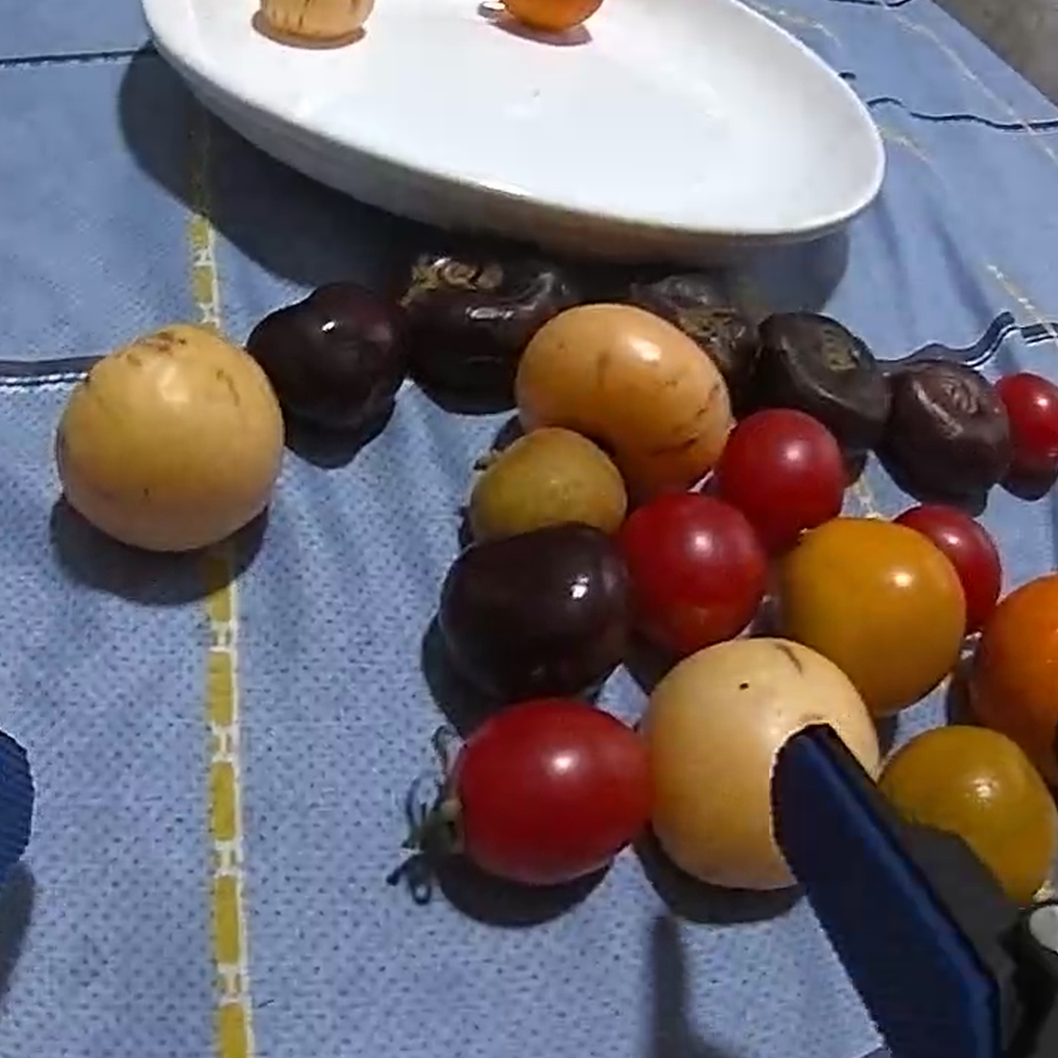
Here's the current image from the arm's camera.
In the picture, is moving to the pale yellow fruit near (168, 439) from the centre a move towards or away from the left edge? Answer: towards
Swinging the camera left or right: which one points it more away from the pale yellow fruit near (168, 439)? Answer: right
